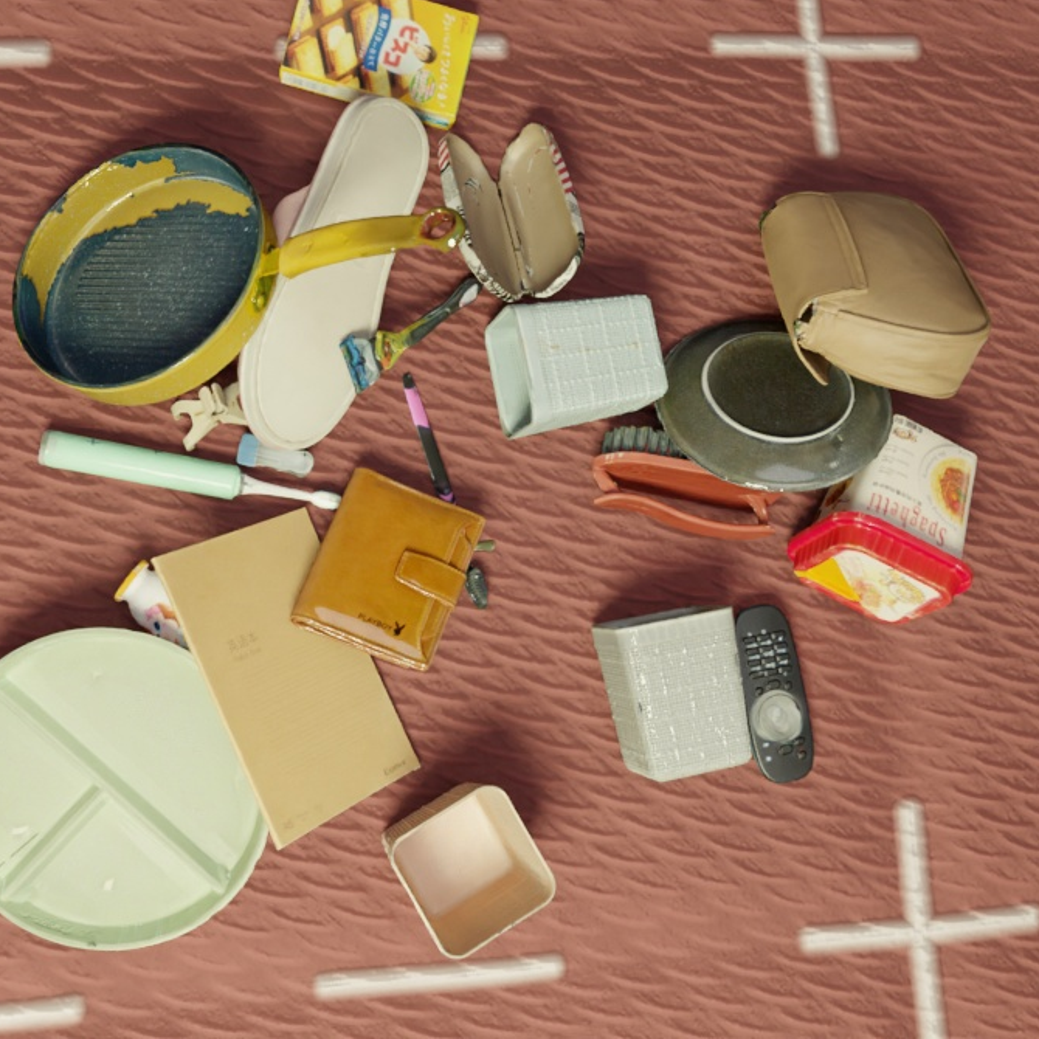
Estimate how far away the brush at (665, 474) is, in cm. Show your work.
Edges: (593, 462), (769, 515)
True span across the line of sight ≈ 14.0 cm
Span in pixels = √((769 − 593)² + (515 − 462)²) = 184 px
Focal length ≈ 1420 px
Distance = focal length × true span / span in pixels = 1420 × 14.0 / 184 = 108.0 cm
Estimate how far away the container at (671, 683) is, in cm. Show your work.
Edges: (660, 612), (690, 776)
True span across the line of sight ≈ 12.3 cm
Span in pixels = √((690 − 660)² + (776 − 612)²) = 167 px
Distance = focal length × true span / span in pixels = 1420 × 12.3 / 167 = 104.6 cm
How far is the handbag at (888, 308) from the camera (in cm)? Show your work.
Edges: (775, 298), (981, 299)
True span across the line of sight ≈ 15.5 cm
Span in pixels = √((981 − 775)² + (299 − 298)²) = 206 px
Distance = focal length × true span / span in pixels = 1420 × 15.5 / 206 = 106.8 cm
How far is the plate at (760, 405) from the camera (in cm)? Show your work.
Edges: (655, 405), (891, 405)
True span across the line of sight ≈ 17.8 cm
Span in pixels = 891 − 655 = 236 px
Distance = focal length × true span / span in pixels = 1420 × 17.8 / 236 = 107.1 cm
